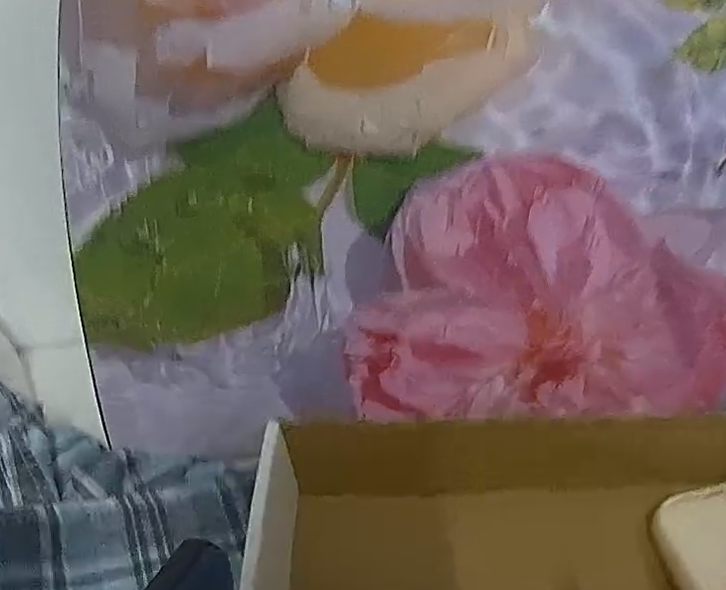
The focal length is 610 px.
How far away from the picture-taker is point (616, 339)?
0.241 meters

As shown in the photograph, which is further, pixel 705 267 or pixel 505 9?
pixel 705 267

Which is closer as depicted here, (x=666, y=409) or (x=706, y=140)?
(x=706, y=140)

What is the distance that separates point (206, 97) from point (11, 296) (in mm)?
192

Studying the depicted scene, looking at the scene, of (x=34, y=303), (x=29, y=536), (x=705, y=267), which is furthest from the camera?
(x=34, y=303)

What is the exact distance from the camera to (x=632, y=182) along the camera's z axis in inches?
8.71

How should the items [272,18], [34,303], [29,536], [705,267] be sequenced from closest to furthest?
[29,536] < [272,18] < [705,267] < [34,303]

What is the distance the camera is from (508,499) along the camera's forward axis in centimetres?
21.4

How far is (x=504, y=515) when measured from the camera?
208 millimetres

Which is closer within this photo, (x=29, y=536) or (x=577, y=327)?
(x=29, y=536)

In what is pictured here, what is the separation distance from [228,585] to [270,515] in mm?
74

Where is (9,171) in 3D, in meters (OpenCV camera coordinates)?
(-0.185, -0.067, 0.274)

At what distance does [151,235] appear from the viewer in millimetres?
222

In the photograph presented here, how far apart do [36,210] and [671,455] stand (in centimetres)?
32.2

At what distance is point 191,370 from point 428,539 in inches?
4.44

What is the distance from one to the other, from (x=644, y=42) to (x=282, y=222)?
15.4 centimetres

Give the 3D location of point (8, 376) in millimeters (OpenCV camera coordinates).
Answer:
(-189, 36, 281)

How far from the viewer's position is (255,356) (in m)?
0.237

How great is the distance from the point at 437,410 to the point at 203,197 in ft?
0.412

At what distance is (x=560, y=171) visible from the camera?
0.721 feet

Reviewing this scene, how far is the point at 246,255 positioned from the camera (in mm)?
225

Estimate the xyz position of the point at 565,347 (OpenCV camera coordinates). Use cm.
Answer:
(8.3, 2.1, 24.1)

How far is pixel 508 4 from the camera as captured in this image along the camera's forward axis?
0.658ft
